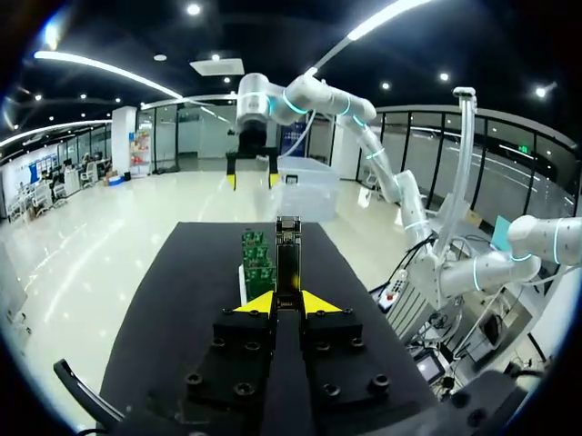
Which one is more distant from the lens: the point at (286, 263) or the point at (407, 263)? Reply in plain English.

The point at (407, 263) is further.

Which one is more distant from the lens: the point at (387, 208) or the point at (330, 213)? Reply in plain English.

The point at (387, 208) is further.

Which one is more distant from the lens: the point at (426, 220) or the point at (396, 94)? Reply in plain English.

The point at (396, 94) is further.

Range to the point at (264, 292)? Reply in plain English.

The point at (264, 292) sits about 38.9 centimeters away.

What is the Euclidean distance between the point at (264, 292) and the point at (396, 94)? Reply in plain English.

I get 474.1 centimeters.

